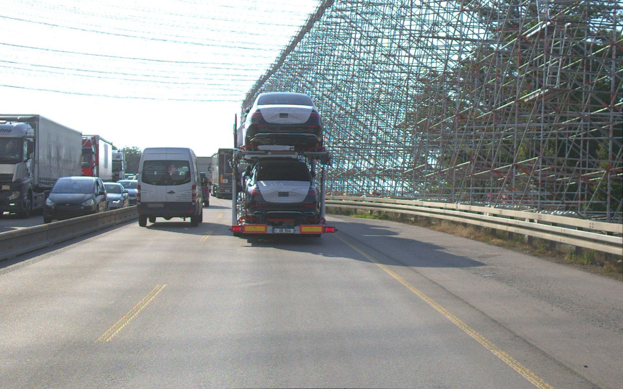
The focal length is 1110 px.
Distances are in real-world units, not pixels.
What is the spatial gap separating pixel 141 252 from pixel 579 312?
12.0 metres

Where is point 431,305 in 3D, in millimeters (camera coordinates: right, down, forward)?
(1586, 1489, 14454)

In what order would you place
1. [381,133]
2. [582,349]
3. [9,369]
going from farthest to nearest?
[381,133]
[582,349]
[9,369]

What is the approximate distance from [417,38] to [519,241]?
3458cm

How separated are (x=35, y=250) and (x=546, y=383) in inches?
617

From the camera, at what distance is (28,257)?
2199 centimetres

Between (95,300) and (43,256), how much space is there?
8.20 metres

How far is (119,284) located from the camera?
16.7m

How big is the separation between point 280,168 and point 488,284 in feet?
34.7

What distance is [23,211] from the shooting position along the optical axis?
42321 millimetres

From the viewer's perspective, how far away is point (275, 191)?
26519 millimetres

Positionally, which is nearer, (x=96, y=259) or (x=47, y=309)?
(x=47, y=309)

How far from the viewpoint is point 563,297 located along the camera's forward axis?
1582 centimetres

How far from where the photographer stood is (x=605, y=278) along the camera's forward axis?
1904cm

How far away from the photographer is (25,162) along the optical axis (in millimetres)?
41949

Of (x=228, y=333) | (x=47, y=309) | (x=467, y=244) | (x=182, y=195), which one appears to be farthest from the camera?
(x=182, y=195)

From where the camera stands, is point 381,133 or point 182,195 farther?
point 381,133

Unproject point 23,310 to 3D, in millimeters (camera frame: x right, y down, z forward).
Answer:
(-3407, 1419, 13227)

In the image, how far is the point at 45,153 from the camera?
44.5 metres

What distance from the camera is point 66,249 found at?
24.5m

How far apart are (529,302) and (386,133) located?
48.3 m

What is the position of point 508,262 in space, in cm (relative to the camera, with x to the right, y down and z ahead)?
(402, 145, 2246)

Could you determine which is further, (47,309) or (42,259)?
(42,259)
